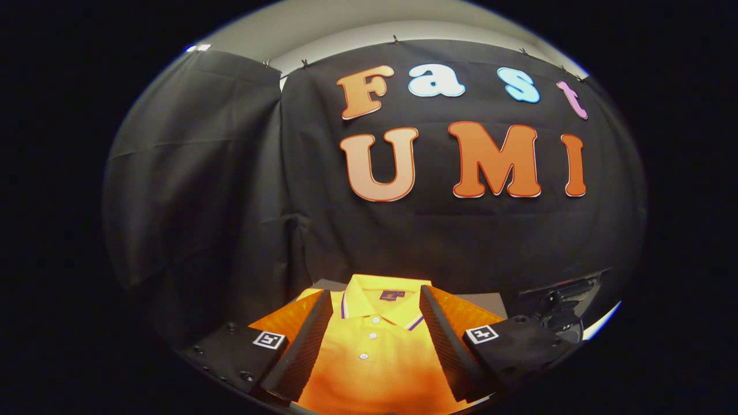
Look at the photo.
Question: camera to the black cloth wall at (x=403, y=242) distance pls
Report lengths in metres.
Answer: Depth: 0.803 metres.

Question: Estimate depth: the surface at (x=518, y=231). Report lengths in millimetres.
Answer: Roughly 593 millimetres from the viewpoint.

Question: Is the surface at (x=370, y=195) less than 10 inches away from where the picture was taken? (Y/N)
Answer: N

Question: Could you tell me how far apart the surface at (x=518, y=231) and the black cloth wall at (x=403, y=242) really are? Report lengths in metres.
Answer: Looks like 0.497 metres.

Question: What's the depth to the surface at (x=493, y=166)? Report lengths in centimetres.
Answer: It's roughly 57.7 centimetres from the lens.

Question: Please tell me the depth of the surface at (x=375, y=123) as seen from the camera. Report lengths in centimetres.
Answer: 71.8 centimetres or so.

